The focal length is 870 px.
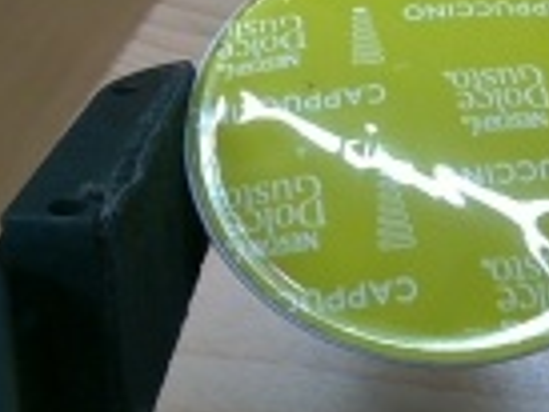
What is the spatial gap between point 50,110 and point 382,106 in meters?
0.111

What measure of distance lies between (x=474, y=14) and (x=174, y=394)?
93 mm

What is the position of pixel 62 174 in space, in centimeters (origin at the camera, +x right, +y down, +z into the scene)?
(-1.8, -0.3, 7.5)

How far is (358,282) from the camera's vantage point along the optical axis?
7.7 centimetres

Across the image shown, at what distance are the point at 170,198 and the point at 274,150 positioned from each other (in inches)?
0.43

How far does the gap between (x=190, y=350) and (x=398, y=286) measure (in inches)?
3.43

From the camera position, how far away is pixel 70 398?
0.244 feet

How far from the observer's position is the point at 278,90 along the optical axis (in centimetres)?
8.4

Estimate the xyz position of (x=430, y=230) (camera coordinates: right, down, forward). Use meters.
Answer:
(0.014, 0.002, 0.077)

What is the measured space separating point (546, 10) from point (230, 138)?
35 mm

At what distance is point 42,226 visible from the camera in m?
0.069

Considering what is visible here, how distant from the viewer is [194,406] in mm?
153

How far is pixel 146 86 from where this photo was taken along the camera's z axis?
9.1cm

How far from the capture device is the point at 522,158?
79mm

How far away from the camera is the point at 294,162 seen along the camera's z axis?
8.1 cm

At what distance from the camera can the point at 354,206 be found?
79 millimetres

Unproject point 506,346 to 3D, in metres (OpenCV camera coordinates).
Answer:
(0.020, 0.012, 0.075)
